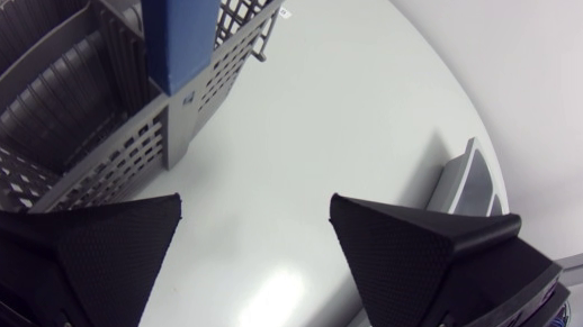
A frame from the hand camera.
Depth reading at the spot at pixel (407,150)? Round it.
16 inches
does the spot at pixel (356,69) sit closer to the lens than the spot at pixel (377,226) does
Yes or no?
no
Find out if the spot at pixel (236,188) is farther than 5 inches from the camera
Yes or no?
yes
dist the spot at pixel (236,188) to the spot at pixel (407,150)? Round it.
11 inches
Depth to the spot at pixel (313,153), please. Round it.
13 inches
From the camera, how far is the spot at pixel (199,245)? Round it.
10 inches
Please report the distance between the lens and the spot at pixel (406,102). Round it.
17 inches
